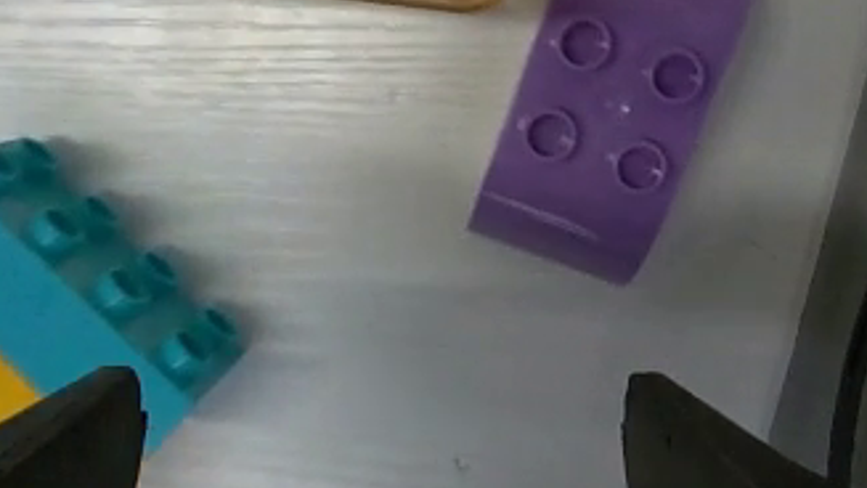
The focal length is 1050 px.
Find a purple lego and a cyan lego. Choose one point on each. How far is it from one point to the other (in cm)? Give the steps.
Purple lego: pixel (645, 19), depth ≈ 17.1 cm
Cyan lego: pixel (33, 258), depth ≈ 17.9 cm
Offset in the image plane ≈ 11.1 cm
Depth offset = 17.9 - 17.1 = 0.8 cm
Distance = sqrt(offset in the image plane^2 + depth offset^2) = sqrt(11.1^2 + 0.8^2) = 11.1 cm
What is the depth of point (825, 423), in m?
0.198
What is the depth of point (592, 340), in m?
0.202
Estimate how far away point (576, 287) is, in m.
0.201
